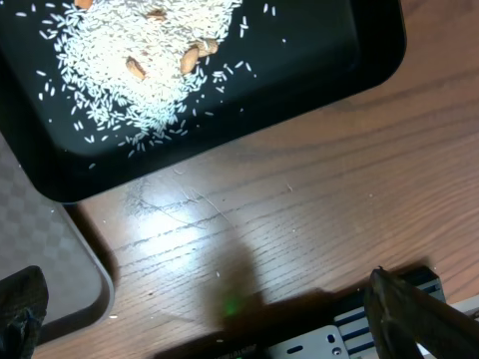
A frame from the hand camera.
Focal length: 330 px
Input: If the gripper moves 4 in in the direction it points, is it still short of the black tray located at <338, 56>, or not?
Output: yep
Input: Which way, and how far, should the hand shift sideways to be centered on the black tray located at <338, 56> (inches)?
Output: right 4.1 in
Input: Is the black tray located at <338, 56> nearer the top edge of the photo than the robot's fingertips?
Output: yep
